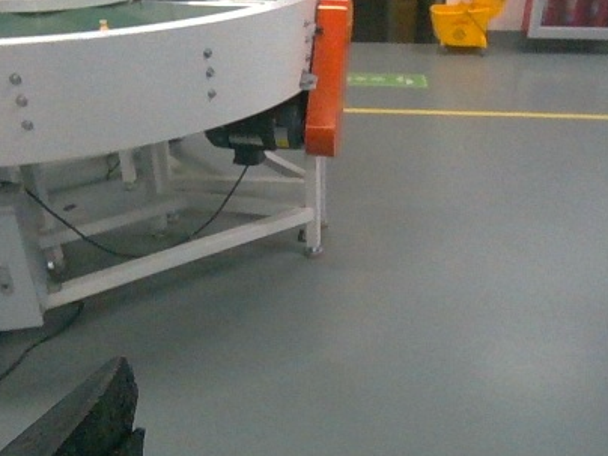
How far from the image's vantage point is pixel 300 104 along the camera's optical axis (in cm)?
162.6

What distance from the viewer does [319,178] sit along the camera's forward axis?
75.58 inches

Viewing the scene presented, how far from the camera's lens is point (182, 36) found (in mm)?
1256

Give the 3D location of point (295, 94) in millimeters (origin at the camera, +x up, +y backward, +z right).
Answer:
(343, -1567, -20)

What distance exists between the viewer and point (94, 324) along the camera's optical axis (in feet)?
5.603

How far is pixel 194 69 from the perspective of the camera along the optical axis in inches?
50.80

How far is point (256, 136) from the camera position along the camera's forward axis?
1.677 meters

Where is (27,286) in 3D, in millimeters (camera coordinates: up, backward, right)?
(-133, -1396, -619)

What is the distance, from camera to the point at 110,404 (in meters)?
0.093

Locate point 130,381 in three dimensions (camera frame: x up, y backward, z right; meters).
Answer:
(-0.028, -0.112, -0.032)

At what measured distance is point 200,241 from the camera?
176.7 cm

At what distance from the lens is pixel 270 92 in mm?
1474
